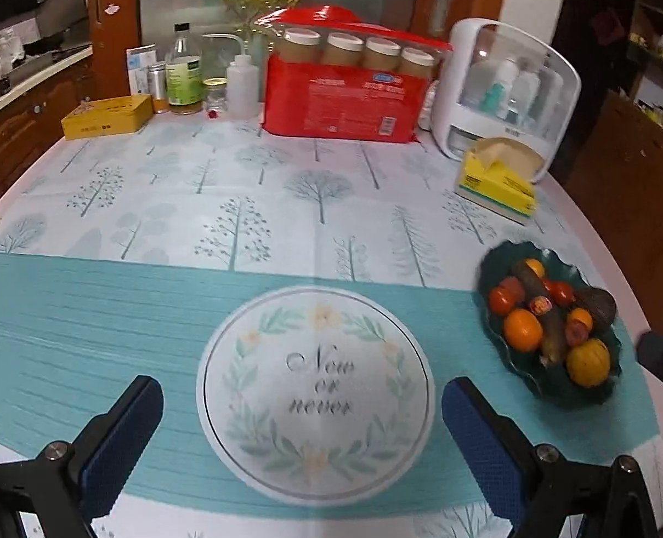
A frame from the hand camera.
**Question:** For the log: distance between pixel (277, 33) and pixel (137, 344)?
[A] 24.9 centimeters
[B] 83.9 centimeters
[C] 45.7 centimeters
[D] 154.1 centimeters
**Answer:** C

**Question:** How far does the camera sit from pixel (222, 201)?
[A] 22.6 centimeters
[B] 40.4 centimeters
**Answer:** B

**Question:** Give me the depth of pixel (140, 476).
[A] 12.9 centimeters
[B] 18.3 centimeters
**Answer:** B

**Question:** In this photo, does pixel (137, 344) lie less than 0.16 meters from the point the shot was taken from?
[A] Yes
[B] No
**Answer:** B

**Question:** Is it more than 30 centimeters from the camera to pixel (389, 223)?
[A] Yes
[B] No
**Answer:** A

